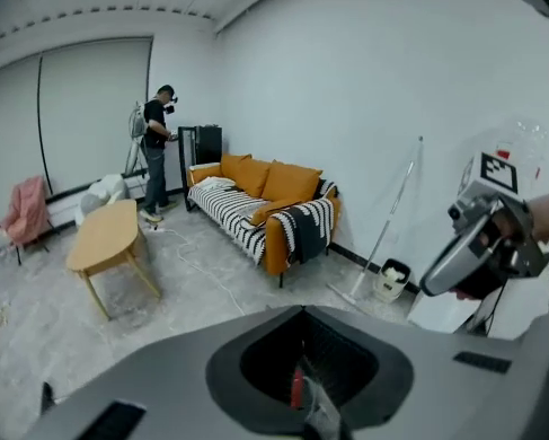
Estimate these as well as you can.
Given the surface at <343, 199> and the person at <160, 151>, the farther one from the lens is the person at <160, 151>.
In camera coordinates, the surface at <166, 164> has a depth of 2.50 m.
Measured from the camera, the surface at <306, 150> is 1.45 m away.
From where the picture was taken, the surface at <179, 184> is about 2.75 m away.
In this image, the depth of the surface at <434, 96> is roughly 0.59 m.
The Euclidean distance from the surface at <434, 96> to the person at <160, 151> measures 2.62 m.
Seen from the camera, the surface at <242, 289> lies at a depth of 1.15 m.
